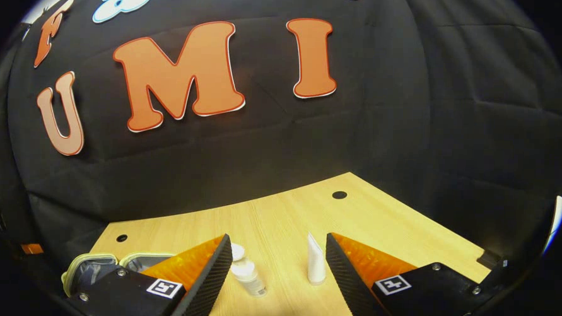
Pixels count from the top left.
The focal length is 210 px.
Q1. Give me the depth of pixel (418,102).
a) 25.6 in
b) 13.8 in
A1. a

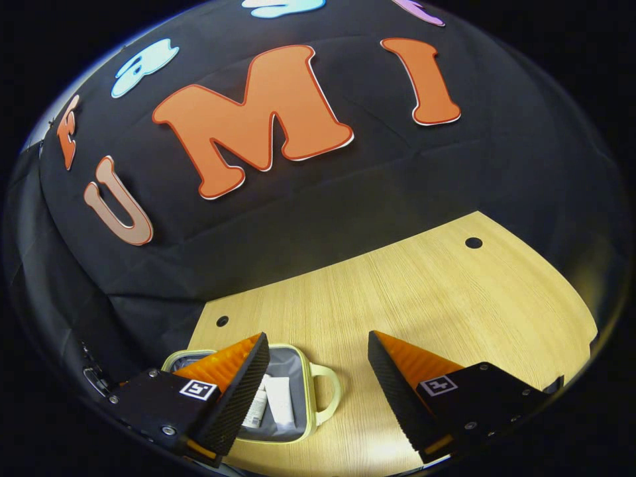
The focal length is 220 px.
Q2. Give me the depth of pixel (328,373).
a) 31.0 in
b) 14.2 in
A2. b

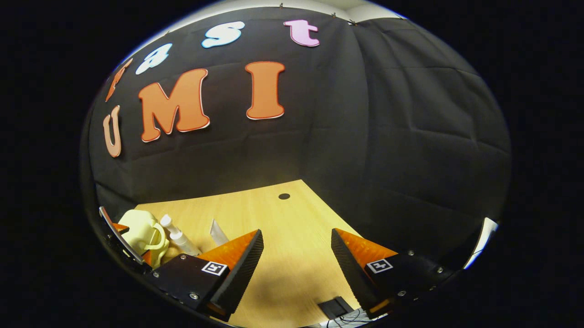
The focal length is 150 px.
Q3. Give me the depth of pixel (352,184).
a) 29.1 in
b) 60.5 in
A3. a

